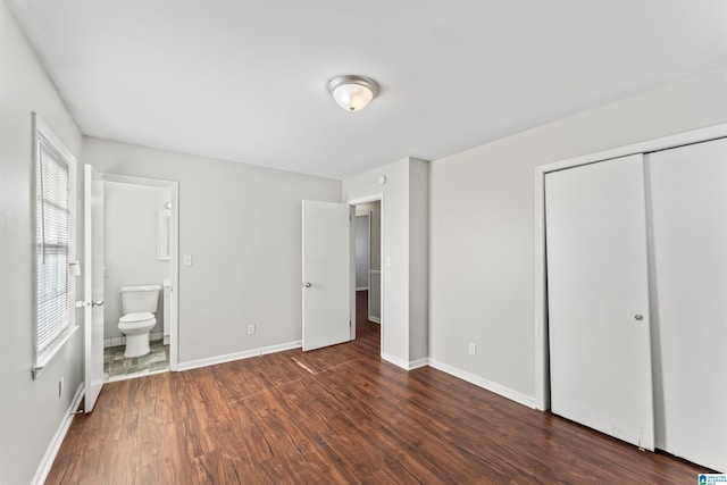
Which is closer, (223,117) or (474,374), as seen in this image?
(223,117)

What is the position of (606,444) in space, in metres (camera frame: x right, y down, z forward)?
(1.68, 1.40, 2.15)

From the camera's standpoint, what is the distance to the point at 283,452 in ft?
6.75

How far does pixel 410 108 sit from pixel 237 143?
181 centimetres

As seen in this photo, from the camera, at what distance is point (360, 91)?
200 centimetres

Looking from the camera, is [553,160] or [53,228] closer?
[53,228]

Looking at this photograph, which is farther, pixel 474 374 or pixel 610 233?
pixel 474 374

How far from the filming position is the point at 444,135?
290 cm

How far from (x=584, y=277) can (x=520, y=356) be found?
881 mm

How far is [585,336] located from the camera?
2.39 m

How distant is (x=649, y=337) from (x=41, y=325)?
152 inches

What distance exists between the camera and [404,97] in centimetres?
219

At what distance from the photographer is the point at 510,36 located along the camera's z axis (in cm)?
157

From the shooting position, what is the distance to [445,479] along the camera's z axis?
5.96 ft

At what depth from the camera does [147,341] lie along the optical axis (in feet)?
12.7

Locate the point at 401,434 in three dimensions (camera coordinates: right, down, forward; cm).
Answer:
(28, 140, 226)

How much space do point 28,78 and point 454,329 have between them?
3.74 metres

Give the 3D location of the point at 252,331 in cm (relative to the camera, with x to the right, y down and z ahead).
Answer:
(-138, 111, 387)

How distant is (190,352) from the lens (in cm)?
346

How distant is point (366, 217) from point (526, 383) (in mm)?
4351

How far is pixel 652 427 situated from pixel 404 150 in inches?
116

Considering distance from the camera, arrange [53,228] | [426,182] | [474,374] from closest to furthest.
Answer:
[53,228], [474,374], [426,182]

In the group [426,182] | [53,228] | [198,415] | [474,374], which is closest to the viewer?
[53,228]
